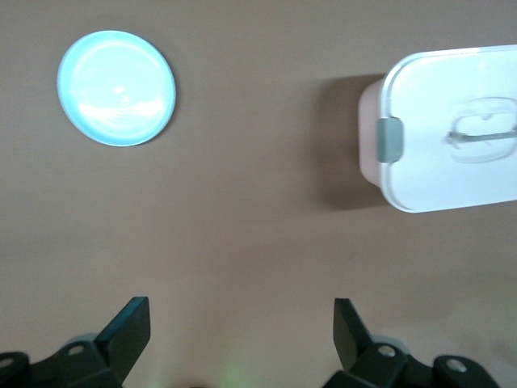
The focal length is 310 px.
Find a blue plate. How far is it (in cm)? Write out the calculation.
Location: (117, 88)
Endpoints: (57, 88), (176, 88)
Span in the image = 176 - 57 = 119 px
Actual span ≈ 19.1 cm
Depth = focal length × actual span / span in the image = 310 × 19.1 / 119 = 49.8 cm
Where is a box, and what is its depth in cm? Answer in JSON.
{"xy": [452, 130], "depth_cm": 46.7}
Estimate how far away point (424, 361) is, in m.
0.750
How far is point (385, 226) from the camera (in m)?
0.658
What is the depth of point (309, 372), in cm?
71.5
